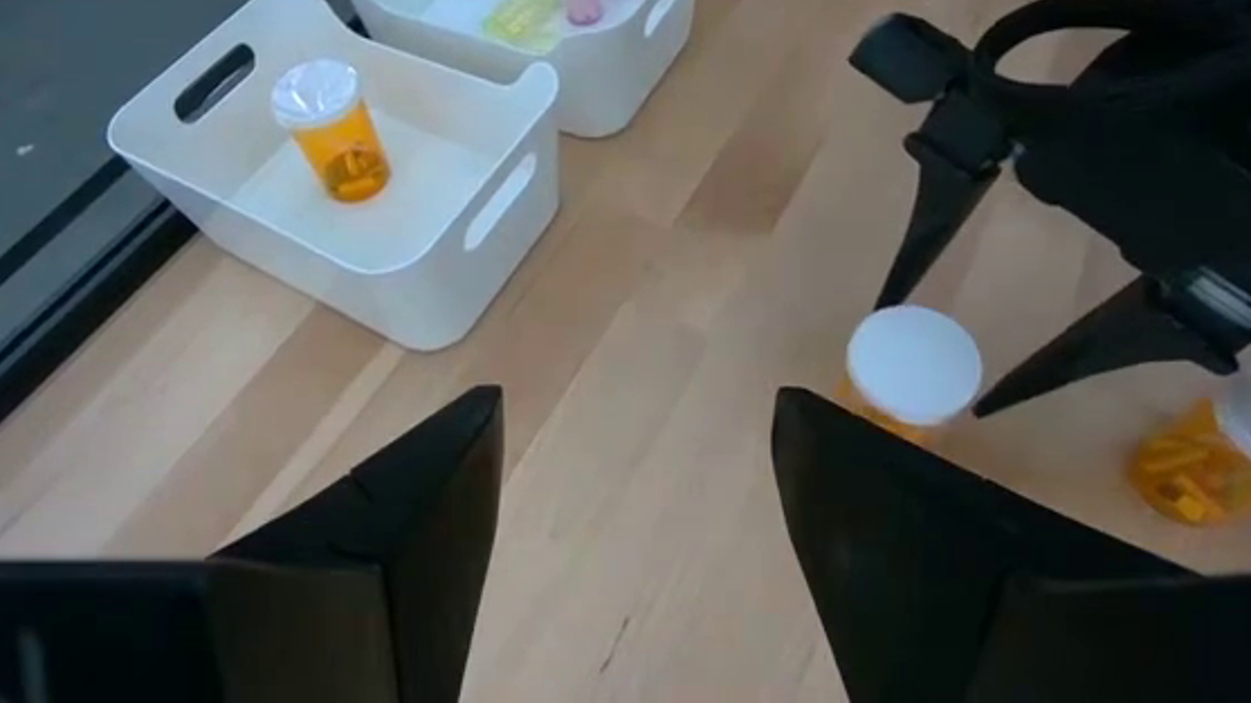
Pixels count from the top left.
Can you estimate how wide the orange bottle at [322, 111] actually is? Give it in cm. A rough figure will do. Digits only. 4
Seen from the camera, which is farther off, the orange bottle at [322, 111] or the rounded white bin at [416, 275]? orange bottle
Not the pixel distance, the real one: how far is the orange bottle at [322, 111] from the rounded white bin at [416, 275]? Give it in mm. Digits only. 115
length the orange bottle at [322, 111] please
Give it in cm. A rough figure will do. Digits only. 8
